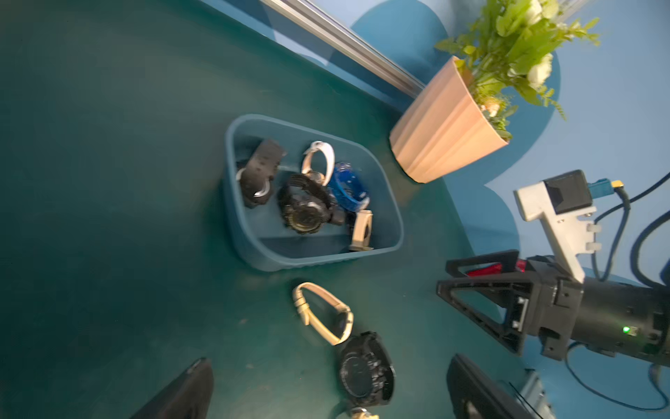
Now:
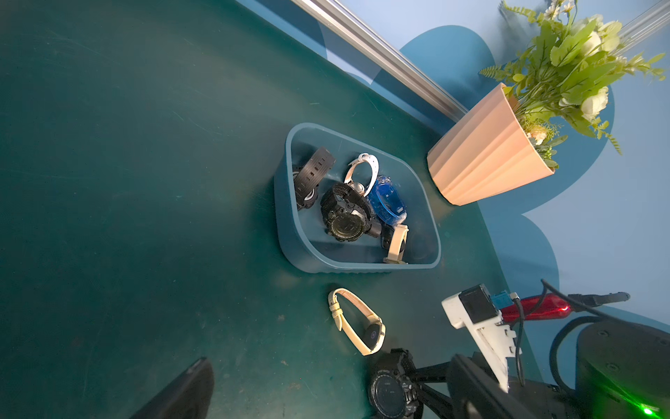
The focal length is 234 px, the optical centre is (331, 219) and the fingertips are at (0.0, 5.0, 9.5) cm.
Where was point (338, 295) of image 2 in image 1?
[303, 289]
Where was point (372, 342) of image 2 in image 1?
[340, 331]
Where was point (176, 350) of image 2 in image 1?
[123, 375]
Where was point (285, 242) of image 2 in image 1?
[239, 244]
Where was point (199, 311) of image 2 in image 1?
[148, 329]
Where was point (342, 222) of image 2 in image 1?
[301, 215]
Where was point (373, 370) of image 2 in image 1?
[342, 356]
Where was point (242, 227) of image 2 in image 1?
[192, 233]
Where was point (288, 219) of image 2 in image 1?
[236, 220]
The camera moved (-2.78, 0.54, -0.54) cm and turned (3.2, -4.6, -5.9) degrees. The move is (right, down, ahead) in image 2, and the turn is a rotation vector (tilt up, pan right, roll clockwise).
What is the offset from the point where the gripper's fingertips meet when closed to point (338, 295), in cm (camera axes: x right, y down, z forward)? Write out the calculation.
Same point in image 1: (303, 289)
Lens distortion: small
Corrected for the turn = (303, 289) rotated by (-3.2, 4.6, 5.9) degrees = (314, 301)
Shift in x = 314 − 338 = -24 px
Pixels from centre = 314 − 331 = -17 px
Depth = (focal length × move right − pixels from centre × move ahead) / shift = (234 × (-2.78) − (-17) × (-0.54)) / (-24) = (-650.52 − 9.18) / (-24) = -659.7 / (-24) = 27.5 cm
Right of the camera ≈ 0.8 cm
Down from the camera ≈ 8.4 cm
From the fingertips = (right, down, depth) − fingertips = (0.8, 8.4, 27.5) − (0.0, 5.0, 9.5) = (0.8, 3.4, 18.0) cm
Is that point where the fingertips would close? no
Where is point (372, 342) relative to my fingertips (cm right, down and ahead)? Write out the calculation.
Same point in image 1: (340, 331)
Lens distortion: small
Corrected for the turn = (340, 331) rotated by (-3.2, 4.6, 5.9) degrees = (347, 349)
Shift in x = 347 − 372 = -25 px
Pixels from centre = 347 − 331 = 16 px
Depth = (focal length × move right − pixels from centre × move ahead) / shift = (234 × (-2.78) − 16 × (-0.54)) / (-25) = (-650.52 − (-8.64)) / (-25) = -641.88 / (-25) = 25.7 cm
Right of the camera ≈ 4.5 cm
Down from the camera ≈ 12.7 cm
From the fingertips = (right, down, depth) − fingertips = (4.5, 12.7, 25.7) − (0.0, 5.0, 9.5) = (4.5, 7.7, 16.2) cm
Is that point where the fingertips would close? no
